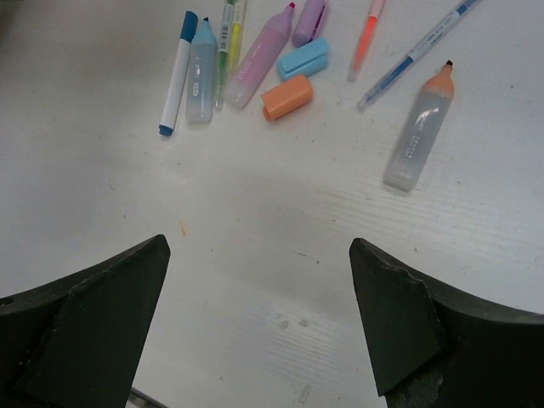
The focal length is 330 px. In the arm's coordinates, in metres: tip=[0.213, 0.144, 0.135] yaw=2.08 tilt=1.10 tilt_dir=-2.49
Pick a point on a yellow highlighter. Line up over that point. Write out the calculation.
Yellow highlighter: at (240, 17)
Spot straight below the gripper: (305, 258)
Error right in the picture ~ -0.054 m
Error up in the picture ~ 0.220 m
Picture right, in the arm's axes = (cos(yaw), sin(yaw)) = (cos(2.08), sin(2.08)) = (-0.487, 0.873)
Picture up, in the arm's axes = (-sin(yaw), cos(yaw)) = (-0.873, -0.487)
Move = error right * picture right + error up * picture up = -0.054 * (-0.487, 0.873) + 0.220 * (-0.873, -0.487) = (-0.166, -0.154) m
New position = tip + move = (0.213, 0.144) + (-0.166, -0.154) = (0.047, -0.010) m
Length of the move = sqrt((-0.166)**2 + (-0.154)**2) = 0.226 m
Already lined up (within 0.02 m)? 0.226 >= 0.02, so no
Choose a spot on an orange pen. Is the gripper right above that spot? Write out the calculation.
Orange pen: at (355, 70)
Spot straight below the gripper: (305, 258)
Error right in the picture ~ 0.046 m
Error up in the picture ~ 0.154 m
Picture right, in the arm's axes = (cos(yaw), sin(yaw)) = (cos(2.08), sin(2.08)) = (-0.487, 0.873)
Picture up, in the arm's axes = (-sin(yaw), cos(yaw)) = (-0.873, -0.487)
Move = error right * picture right + error up * picture up = 0.046 * (-0.487, 0.873) + 0.154 * (-0.873, -0.487) = (-0.157, -0.035) m
New position = tip + move = (0.213, 0.144) + (-0.157, -0.035) = (0.056, 0.109) m
Length of the move = sqrt((-0.157)**2 + (-0.035)**2) = 0.161 m
Lined up (within 0.02 m)? 0.161 >= 0.02, so no
